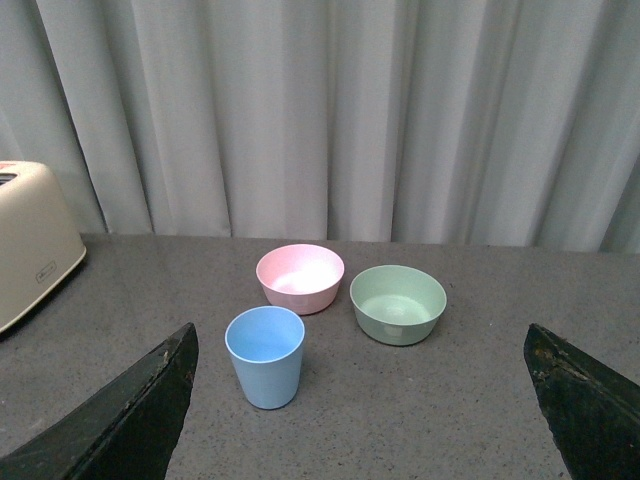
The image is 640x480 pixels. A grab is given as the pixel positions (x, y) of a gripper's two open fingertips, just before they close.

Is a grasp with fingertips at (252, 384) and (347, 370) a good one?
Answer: No

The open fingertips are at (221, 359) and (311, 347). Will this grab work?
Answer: Yes

